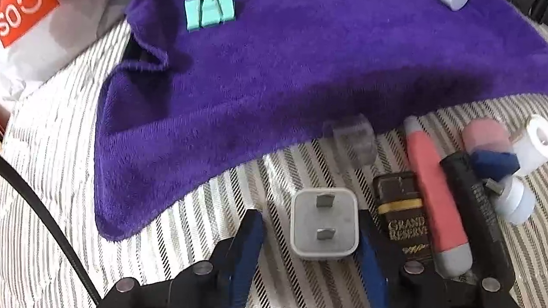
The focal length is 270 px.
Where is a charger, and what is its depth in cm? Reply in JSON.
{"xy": [324, 224], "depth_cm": 9.6}
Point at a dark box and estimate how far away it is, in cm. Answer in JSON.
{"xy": [403, 217], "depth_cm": 11.5}
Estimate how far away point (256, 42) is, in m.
0.181
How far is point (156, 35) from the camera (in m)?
0.165
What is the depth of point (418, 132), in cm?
13.6
